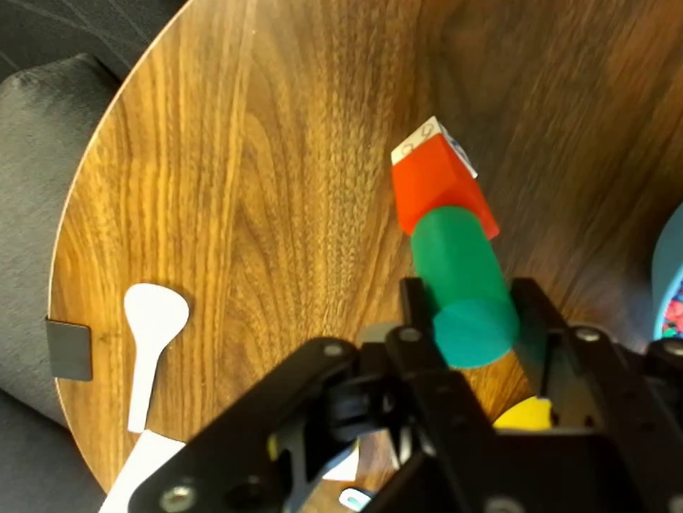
From the spot at (163, 338) to the green block located at (456, 249) it is 236 mm.
The distance separating the spot at (101, 421) and the spot at (671, 191) is roughly 413 mm.
distance from the red-orange block located at (435, 178) to the spot at (4, 327) is roughly 1248 mm
